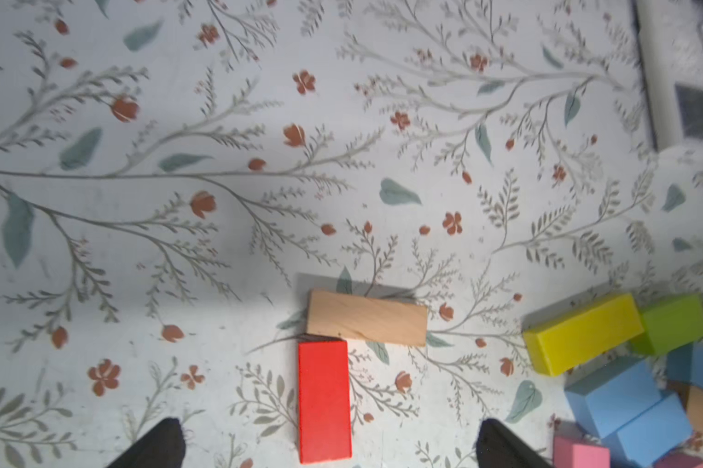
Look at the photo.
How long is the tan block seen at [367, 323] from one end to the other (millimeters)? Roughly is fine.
76 millimetres

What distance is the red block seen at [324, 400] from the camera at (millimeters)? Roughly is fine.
175 millimetres

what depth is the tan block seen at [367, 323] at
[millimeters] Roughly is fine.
187 millimetres

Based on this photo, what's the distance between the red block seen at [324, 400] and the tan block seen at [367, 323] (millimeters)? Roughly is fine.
47 millimetres

